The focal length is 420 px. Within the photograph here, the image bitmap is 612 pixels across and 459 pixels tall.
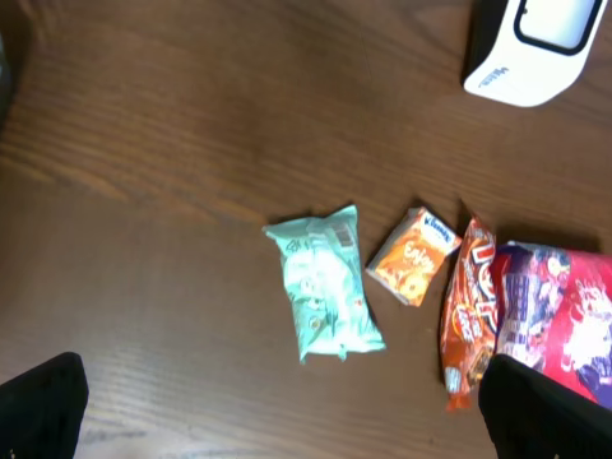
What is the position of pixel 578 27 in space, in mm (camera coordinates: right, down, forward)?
(232, -173, 365)

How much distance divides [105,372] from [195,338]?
0.077 m

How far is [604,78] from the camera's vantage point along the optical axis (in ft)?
1.509

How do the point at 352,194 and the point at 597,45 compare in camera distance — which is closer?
the point at 352,194

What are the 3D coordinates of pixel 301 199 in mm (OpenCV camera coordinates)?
(-5, -27, 374)

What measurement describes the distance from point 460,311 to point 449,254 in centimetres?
5.6

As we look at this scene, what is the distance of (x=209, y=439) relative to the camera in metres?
0.341

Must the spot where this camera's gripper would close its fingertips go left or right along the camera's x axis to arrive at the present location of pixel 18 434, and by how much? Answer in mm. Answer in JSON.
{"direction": "left", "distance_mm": 47}

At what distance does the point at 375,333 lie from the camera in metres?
0.360

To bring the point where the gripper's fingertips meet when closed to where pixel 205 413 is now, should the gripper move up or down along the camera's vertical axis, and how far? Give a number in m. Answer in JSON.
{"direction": "down", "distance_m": 0.121}

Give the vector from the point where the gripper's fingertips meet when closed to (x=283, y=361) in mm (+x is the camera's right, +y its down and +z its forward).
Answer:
(-13, 81, 266)

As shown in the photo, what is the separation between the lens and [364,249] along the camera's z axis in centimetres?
38.5

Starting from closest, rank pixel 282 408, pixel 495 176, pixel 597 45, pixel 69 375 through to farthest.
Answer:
pixel 69 375, pixel 282 408, pixel 495 176, pixel 597 45

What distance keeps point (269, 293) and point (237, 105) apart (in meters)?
0.170

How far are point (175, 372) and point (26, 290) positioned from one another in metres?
0.137

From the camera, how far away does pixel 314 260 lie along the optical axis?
1.123 feet

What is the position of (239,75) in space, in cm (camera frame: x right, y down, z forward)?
(-6.0, -13.8, 36.8)

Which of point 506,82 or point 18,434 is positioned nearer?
point 18,434

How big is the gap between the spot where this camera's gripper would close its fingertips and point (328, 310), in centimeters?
25.8

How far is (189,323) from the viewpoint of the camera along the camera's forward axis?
0.344m

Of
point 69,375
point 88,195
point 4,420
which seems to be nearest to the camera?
point 4,420

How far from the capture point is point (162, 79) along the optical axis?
0.352m

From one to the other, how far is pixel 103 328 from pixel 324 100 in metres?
0.277

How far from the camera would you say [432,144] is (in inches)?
16.06

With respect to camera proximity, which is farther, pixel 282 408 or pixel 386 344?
pixel 386 344

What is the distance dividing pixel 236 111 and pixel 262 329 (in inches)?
7.61

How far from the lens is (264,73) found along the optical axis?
0.374 metres
